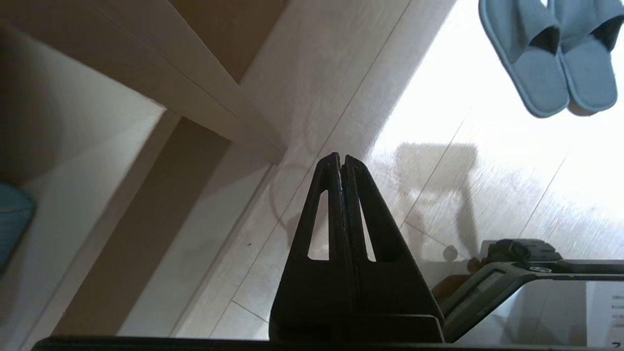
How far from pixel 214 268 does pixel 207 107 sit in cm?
46.0

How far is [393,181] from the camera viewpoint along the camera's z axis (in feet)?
1.911

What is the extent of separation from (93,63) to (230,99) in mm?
120

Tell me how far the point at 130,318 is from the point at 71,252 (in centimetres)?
43.7

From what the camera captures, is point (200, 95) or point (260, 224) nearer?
point (200, 95)

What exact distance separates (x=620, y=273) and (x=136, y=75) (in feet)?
1.598

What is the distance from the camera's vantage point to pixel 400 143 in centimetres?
58.2

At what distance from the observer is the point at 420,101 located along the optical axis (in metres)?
0.582

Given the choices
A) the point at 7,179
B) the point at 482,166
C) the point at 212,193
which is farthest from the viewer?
the point at 482,166

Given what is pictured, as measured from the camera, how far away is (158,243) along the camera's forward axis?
512 mm

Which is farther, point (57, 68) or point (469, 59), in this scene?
point (469, 59)

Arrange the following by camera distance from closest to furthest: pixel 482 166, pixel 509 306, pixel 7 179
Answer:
1. pixel 7 179
2. pixel 509 306
3. pixel 482 166

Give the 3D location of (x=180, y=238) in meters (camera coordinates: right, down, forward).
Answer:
(-0.216, 0.097, 0.512)

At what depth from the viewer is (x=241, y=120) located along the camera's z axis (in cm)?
26.6

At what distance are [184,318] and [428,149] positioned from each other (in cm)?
54.5

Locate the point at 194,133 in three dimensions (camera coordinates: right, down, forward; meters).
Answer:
(-0.192, -0.073, 0.510)

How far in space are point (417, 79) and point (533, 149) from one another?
0.249 metres

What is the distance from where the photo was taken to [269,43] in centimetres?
58.6

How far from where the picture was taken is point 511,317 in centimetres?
33.3

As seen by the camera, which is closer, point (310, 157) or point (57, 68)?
point (57, 68)

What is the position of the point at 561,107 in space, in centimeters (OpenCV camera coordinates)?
(45.2, -12.9, 56.8)

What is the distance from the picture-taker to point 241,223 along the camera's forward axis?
0.587m

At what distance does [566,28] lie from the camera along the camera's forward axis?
0.560 m
